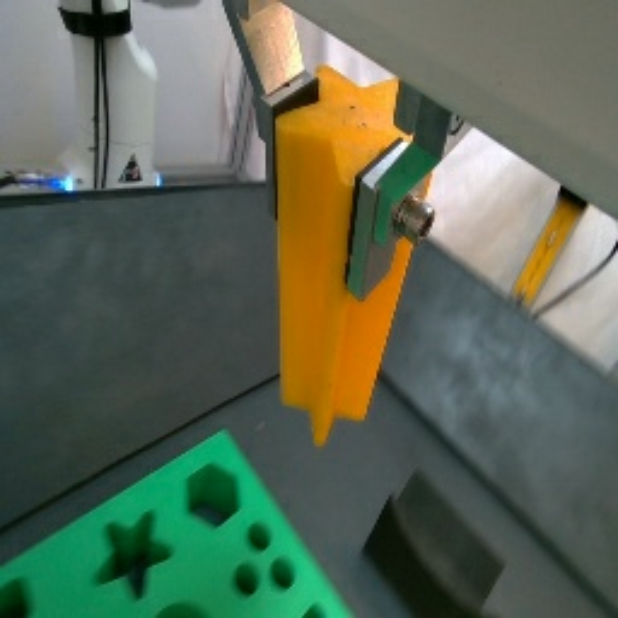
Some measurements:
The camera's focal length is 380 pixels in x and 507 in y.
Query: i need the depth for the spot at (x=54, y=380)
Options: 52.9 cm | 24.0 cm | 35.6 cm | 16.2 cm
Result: 35.6 cm
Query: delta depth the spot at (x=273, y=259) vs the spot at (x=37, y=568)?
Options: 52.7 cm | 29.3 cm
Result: 29.3 cm
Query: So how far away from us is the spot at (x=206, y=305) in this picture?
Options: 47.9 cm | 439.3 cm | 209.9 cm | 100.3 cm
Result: 47.9 cm
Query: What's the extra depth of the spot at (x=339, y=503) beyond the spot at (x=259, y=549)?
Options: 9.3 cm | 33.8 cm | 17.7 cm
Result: 9.3 cm
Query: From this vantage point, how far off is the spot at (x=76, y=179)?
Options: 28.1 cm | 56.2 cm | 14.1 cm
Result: 56.2 cm
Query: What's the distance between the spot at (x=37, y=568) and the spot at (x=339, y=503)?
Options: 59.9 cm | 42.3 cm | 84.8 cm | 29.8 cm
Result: 29.8 cm
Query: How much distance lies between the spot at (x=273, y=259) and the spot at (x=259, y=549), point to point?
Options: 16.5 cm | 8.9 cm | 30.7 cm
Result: 30.7 cm
